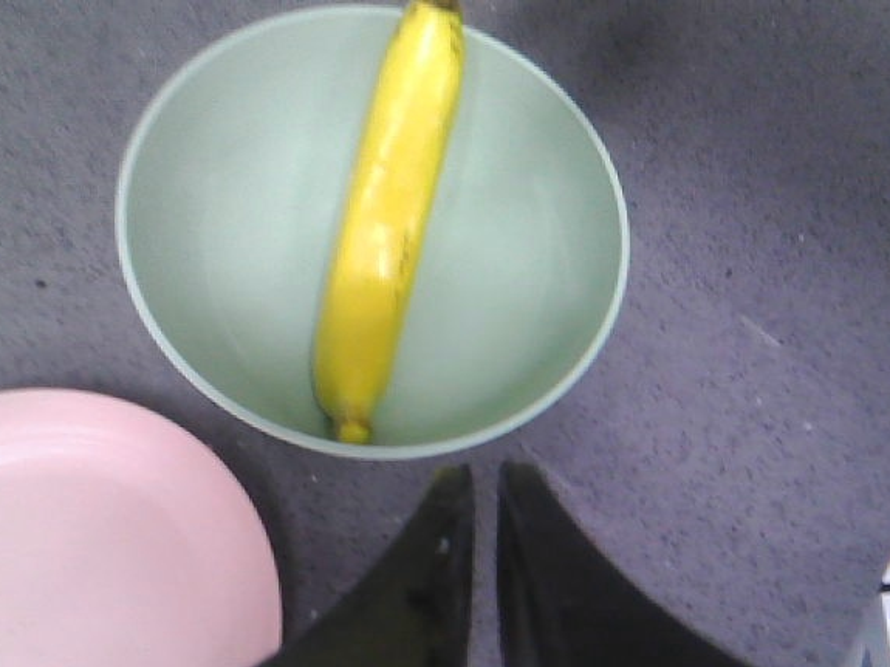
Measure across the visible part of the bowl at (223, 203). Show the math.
Actual size ≈ 19.2 cm
Opposite edges: (123, 161), (620, 305)
Size in the image = √((620 − 123)² + (305 − 161)²) = 517 px
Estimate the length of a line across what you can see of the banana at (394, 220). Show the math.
Actual size ≈ 3.6 cm
Opposite edges: (344, 207), (425, 228)
Size in the image = √((425 − 344)² + (228 − 207)²) = 84 px
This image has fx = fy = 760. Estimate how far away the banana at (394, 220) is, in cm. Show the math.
Distance = focal length × actual size ÷ size in the image = 760 × 3.6 ÷ 84 = 32.6 cm
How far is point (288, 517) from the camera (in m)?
0.334
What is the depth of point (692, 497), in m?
0.378
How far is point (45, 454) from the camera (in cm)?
31.5
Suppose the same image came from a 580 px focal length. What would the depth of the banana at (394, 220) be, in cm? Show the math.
Distance = focal length × actual size ÷ size in the image = 580 × 3.6 ÷ 84 = 24.9 cm
